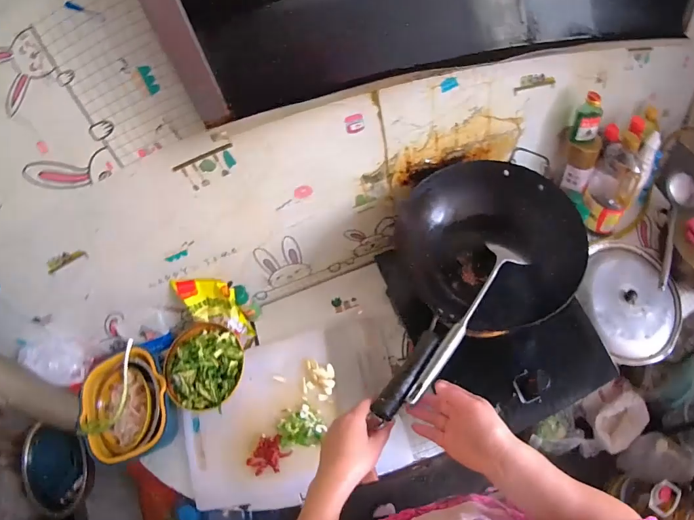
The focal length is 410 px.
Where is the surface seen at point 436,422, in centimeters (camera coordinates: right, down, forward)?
(10.8, 19.6, 45.4)

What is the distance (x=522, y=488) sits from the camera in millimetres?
339

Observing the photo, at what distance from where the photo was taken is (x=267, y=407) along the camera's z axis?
745 mm

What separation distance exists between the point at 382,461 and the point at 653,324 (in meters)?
0.639

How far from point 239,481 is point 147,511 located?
0.828m

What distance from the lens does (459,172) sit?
0.704 meters

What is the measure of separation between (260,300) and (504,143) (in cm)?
61.0

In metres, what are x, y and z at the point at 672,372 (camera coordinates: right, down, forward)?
(1.058, 0.352, 0.960)

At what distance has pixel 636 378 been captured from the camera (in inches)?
41.48

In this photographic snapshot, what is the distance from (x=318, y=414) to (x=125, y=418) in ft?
1.373

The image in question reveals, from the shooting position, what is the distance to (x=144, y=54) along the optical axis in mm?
395

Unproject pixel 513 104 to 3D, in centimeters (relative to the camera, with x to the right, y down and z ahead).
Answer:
(30.0, -28.5, 65.0)

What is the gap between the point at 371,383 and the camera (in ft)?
2.449

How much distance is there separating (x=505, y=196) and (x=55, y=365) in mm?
952

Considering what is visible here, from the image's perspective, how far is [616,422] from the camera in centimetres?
104.3

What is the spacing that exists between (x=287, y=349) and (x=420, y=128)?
1.658 feet

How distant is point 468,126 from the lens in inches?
26.28

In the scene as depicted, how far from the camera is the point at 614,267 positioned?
0.751m
